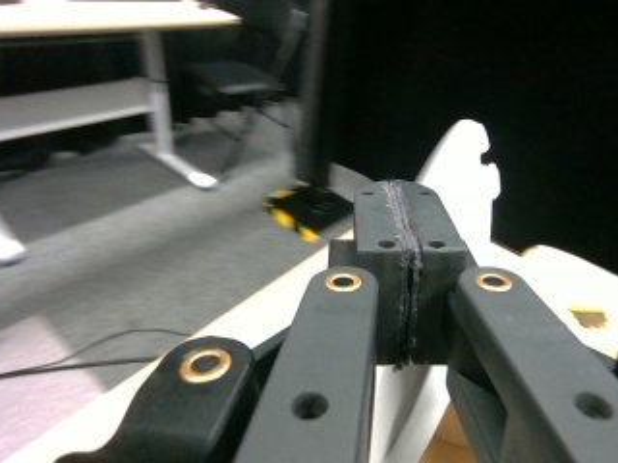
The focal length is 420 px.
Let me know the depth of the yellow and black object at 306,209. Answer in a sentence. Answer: The distance between the camera and the yellow and black object at 306,209 comes out to 1853 mm.
